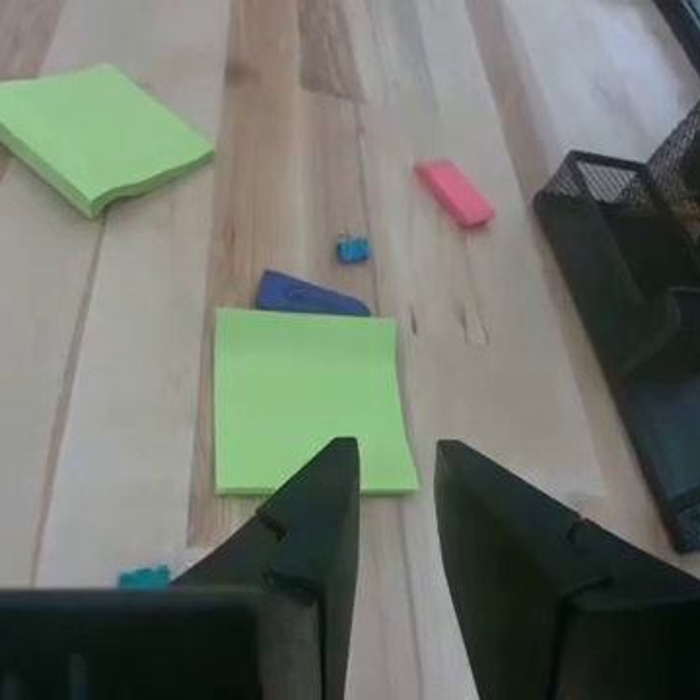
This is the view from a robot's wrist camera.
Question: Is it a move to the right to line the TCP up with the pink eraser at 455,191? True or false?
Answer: True

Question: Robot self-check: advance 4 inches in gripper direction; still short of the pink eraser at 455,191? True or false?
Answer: True

